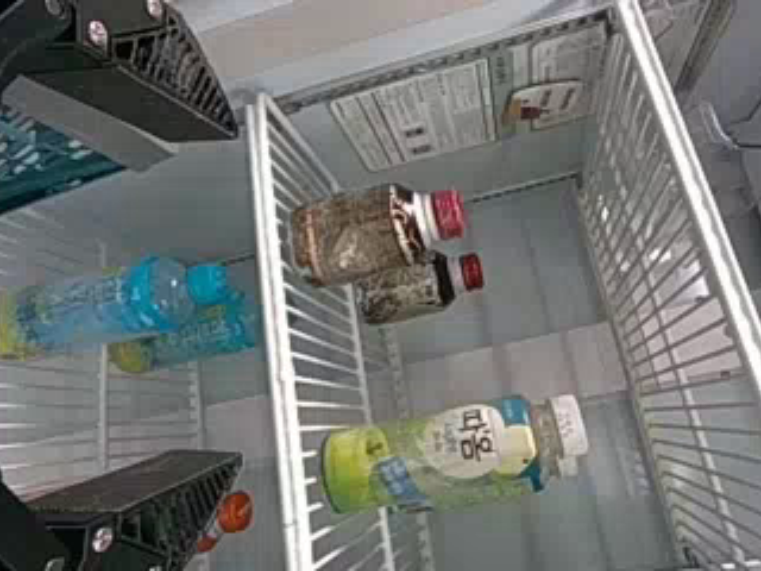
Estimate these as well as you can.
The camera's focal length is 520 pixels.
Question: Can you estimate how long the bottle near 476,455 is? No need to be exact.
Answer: 177 millimeters

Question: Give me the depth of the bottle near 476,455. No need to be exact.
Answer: 333 millimeters

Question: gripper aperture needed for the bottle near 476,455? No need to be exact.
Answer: 68 millimeters

